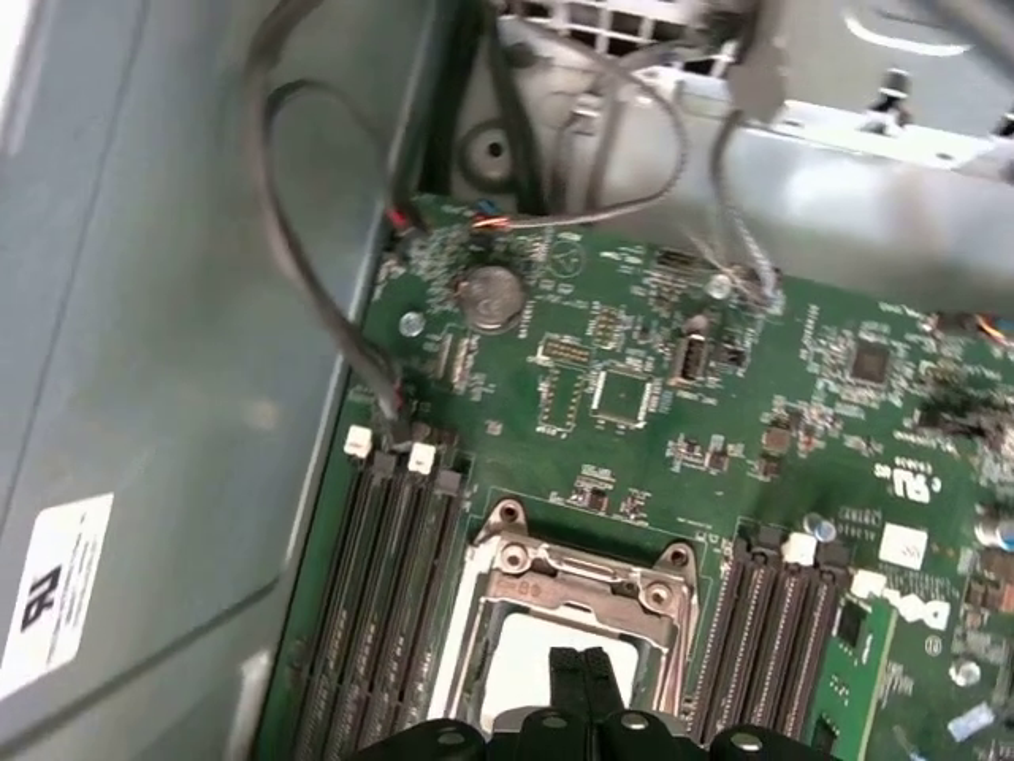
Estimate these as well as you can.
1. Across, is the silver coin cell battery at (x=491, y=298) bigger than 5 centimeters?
No
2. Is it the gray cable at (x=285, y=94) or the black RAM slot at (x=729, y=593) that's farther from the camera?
The black RAM slot is farther.
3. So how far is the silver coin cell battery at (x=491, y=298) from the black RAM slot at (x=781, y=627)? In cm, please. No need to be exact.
Estimated: 14 centimeters.
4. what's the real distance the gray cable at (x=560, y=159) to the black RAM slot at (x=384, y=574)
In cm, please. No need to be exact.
Roughly 16 centimeters.
